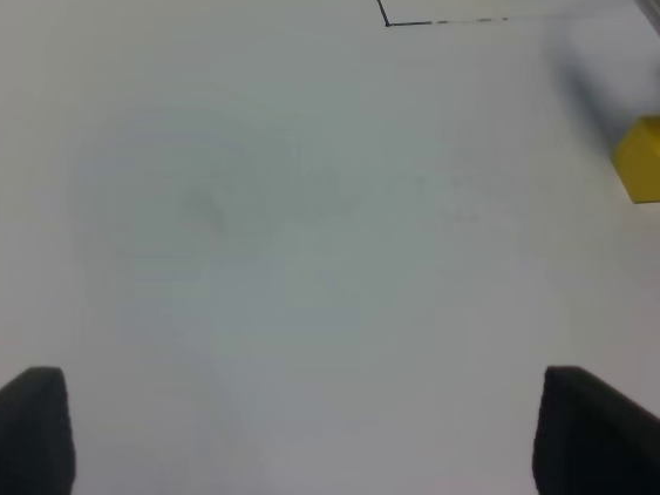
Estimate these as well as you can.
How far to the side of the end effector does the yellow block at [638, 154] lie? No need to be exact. 208 millimeters right or so.
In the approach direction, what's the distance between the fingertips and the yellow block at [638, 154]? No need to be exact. 310 millimeters along the approach axis.
